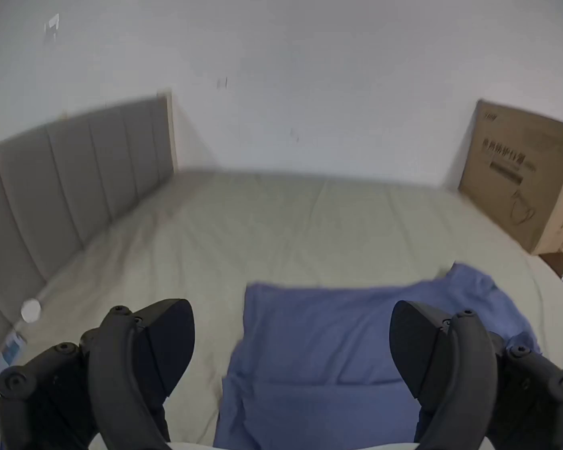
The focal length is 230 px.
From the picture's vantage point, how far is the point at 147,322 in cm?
6.8

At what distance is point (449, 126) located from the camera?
0.834m

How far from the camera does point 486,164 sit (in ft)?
2.495

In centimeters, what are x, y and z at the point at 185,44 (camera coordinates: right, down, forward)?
(-45.2, -79.8, 75.0)

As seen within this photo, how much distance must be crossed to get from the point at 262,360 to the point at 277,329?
65 millimetres

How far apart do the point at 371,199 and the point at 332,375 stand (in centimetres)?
67.9

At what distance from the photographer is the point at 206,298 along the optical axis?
42.7cm

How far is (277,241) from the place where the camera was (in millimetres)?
596

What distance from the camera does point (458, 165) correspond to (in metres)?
0.934

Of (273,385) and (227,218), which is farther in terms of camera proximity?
(227,218)

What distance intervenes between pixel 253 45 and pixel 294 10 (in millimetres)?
234

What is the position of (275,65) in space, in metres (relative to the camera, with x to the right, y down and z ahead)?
(-0.032, -0.661, 0.794)

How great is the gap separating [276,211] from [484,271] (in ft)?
2.179

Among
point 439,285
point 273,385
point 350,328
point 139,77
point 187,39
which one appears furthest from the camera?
point 139,77

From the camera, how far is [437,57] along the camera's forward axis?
0.664m

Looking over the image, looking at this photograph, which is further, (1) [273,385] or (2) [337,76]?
(2) [337,76]

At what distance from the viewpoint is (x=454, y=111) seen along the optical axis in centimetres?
78.8

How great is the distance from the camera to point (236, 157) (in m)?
1.035

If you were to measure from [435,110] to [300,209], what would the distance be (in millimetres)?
809

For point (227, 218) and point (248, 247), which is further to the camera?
point (227, 218)

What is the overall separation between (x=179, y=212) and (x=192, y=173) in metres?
0.396

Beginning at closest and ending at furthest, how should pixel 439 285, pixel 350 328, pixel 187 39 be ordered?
pixel 350 328
pixel 439 285
pixel 187 39

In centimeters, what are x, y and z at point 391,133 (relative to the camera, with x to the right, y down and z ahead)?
(50.1, -41.1, 89.7)
